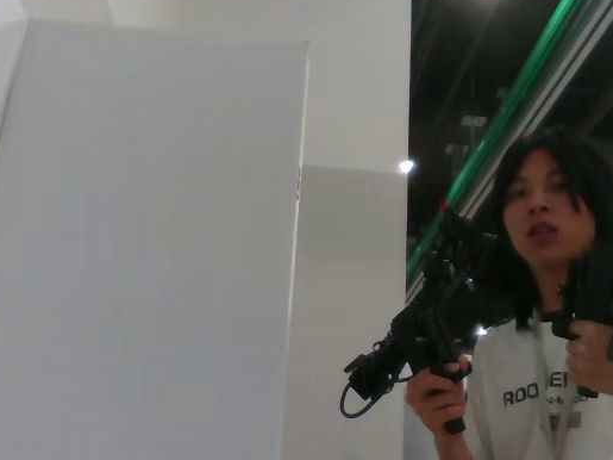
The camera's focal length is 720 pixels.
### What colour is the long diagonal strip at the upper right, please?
The long diagonal strip is green.

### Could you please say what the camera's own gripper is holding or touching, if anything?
Nothing that can be seen.

### depth of the person located at [539, 356]
A rough figure will do. Answer in a sentence.
Along the camera's viewing axis, the person located at [539, 356] is 110 cm out.

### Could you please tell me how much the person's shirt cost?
Can't tell from the photo.

